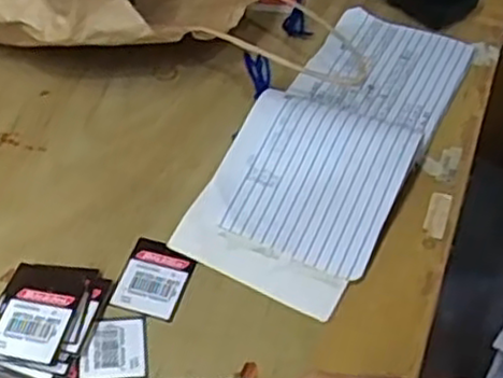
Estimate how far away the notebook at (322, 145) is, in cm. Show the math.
Endpoints: (386, 21), (251, 290)
Real size ≈ 19.4 cm
Size in the image = √((386 - 251)² + (290 - 21)²) = 301 px
Focal length ≈ 760 px
Depth = focal length × real size / size in the image = 760 × 19.4 / 301 = 49.0 cm
